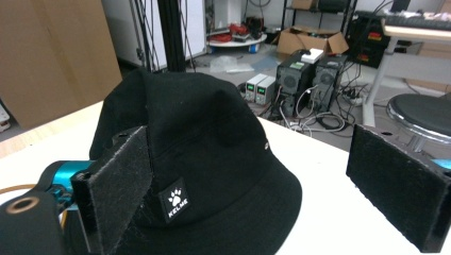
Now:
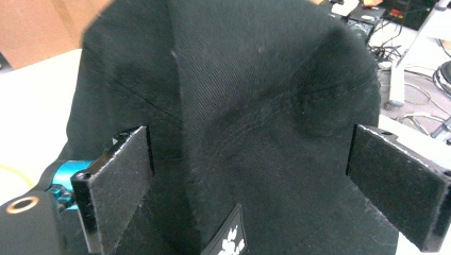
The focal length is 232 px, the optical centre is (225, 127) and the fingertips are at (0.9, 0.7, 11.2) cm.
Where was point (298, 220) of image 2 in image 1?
[223, 194]
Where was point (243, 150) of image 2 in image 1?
[185, 152]
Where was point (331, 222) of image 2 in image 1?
[245, 196]
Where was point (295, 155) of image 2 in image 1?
[218, 156]
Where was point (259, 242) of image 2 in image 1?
[199, 206]
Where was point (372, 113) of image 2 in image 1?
[255, 129]
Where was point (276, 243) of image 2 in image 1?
[209, 206]
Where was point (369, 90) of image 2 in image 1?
[247, 117]
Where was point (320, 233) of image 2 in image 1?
[239, 203]
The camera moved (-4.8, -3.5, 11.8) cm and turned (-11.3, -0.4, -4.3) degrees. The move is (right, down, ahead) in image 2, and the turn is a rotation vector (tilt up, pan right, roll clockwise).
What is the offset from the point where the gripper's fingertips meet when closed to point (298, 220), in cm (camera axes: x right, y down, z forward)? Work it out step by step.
In image 1: (223, 194)
Lens distortion: small
With the camera's turn undone = (223, 194) rotated by (11.3, 0.4, 4.3) degrees = (222, 146)
Parallax in x = 222 - 298 = -76 px
Pixels from centre = 222 - 225 = -3 px
Depth = (focal length * move right - pixels from centre * move ahead) / parallax = (232 * (-4.8) - (-3) * 11.8) / (-76) = (-1113.6 - (-35.4)) / (-76) = -1078.2 / (-76) = 14.2 cm
Right of the camera = (x - centre x) * depth / focal length = (298 - 225) * 14.2 / 232 = 4.5 cm
Down from the camera = (y - centre y) * depth / focal length = (220 - 127) * 14.2 / 232 = 5.7 cm
From the fingertips = (right, down, depth) - fingertips = (4.5, 5.7, 14.2) - (0.9, 0.7, 11.2) = (3.6, 5.0, 3.0) cm
Between the fingers? no
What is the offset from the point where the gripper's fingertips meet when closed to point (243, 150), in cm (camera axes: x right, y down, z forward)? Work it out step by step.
In image 1: (185, 152)
Lens distortion: small
With the camera's turn undone = (185, 152) rotated by (11.3, 0.4, 4.3) degrees = (187, 103)
Parallax in x = 187 - 243 = -56 px
Pixels from centre = 187 - 225 = -38 px
Depth = (focal length * move right - pixels from centre * move ahead) / parallax = (232 * (-4.8) - (-38) * 11.8) / (-56) = (-1113.6 - (-448.4)) / (-56) = -665.2 / (-56) = 11.9 cm
Right of the camera = (x - centre x) * depth / focal length = (243 - 225) * 11.9 / 232 = 0.9 cm
Down from the camera = (y - centre y) * depth / focal length = (150 - 127) * 11.9 / 232 = 1.2 cm
From the fingertips = (right, down, depth) - fingertips = (0.9, 1.2, 11.9) - (0.9, 0.7, 11.2) = (0.0, 0.5, 0.7) cm
Between the fingers? yes
